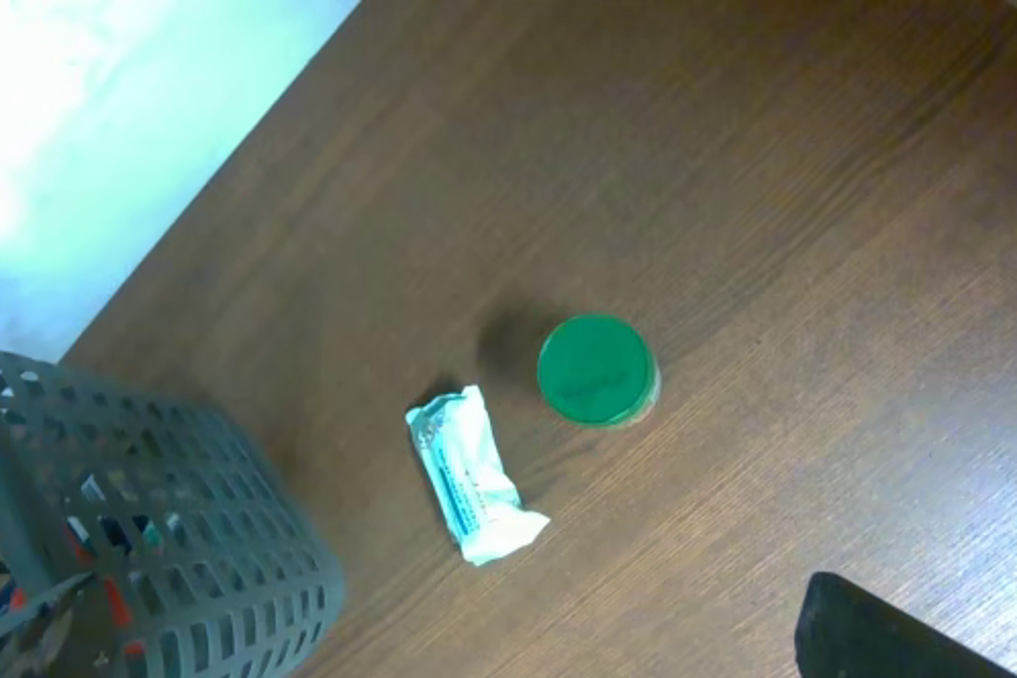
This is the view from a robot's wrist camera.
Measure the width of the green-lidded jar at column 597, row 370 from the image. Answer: The real-world width of the green-lidded jar at column 597, row 370 is close to 2.8 in.
